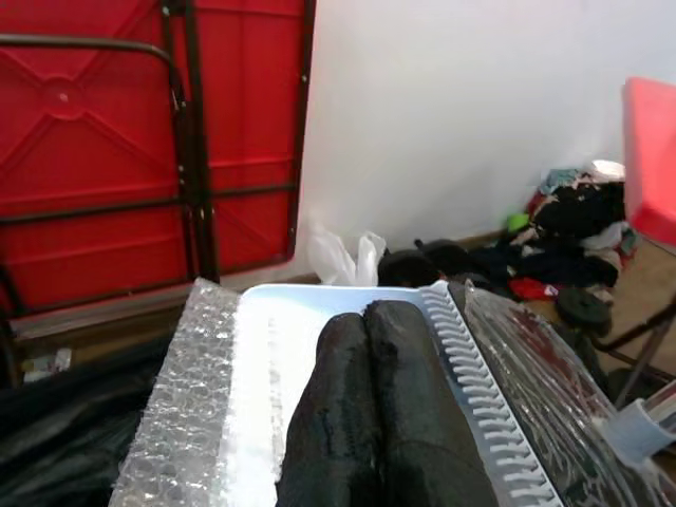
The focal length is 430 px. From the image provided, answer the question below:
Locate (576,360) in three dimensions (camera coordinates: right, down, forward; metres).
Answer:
(0.132, 0.062, 0.243)

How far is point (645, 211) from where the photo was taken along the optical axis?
0.462 meters

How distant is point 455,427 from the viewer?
6.4cm

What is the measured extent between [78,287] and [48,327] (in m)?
0.102

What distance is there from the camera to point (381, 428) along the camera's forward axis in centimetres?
6.4

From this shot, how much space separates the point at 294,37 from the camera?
2.600 feet

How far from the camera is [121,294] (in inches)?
35.66

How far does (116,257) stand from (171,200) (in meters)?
0.165

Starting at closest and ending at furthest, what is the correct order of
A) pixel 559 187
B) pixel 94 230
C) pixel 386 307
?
pixel 386 307, pixel 94 230, pixel 559 187

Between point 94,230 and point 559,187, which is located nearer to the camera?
point 94,230

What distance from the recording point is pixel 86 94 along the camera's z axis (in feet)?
2.245

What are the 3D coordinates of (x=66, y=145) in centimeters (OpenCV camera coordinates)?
(-46.7, -18.0, 71.4)

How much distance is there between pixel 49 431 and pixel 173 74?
1.859ft

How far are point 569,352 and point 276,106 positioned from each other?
2.438 feet

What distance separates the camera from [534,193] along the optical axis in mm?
1585

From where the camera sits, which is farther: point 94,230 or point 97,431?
point 94,230

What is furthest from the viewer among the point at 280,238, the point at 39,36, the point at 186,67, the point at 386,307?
the point at 280,238

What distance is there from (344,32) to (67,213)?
0.647 m

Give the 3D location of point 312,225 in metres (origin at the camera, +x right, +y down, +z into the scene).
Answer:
(-0.082, -0.069, 1.101)

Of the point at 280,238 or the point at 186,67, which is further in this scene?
the point at 280,238

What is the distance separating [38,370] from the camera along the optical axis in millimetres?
951

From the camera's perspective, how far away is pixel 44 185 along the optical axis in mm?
734

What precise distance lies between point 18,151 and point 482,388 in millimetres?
807
